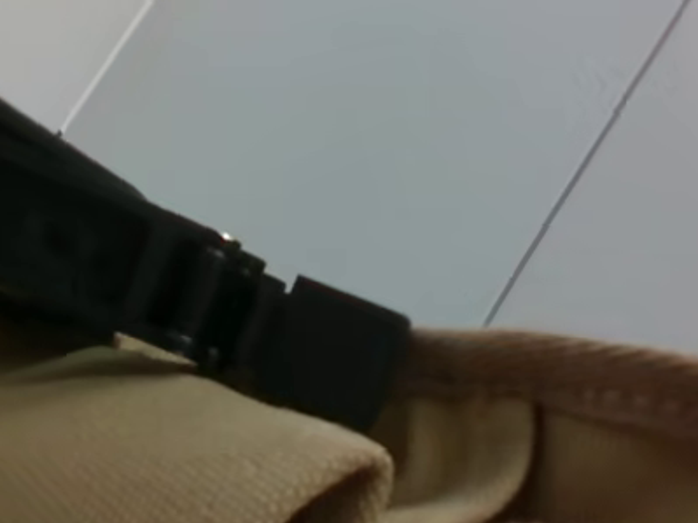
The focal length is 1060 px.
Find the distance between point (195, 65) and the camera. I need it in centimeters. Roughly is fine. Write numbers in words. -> eighty centimetres
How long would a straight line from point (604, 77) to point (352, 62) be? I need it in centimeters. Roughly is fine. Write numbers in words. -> eighteen centimetres
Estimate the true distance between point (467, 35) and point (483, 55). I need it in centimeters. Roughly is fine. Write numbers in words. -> two centimetres
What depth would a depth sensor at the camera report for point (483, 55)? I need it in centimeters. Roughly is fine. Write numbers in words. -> sixty-six centimetres
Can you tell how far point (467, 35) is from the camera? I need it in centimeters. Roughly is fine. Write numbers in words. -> sixty-seven centimetres
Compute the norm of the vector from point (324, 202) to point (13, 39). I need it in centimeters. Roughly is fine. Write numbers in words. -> thirty-one centimetres
